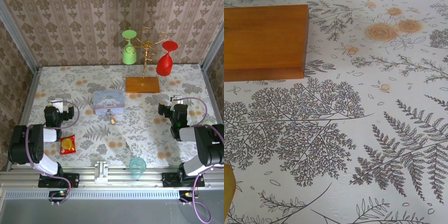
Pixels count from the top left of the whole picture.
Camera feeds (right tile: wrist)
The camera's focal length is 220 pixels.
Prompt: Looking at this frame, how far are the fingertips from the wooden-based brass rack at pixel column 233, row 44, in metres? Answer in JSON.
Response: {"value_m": 0.210}

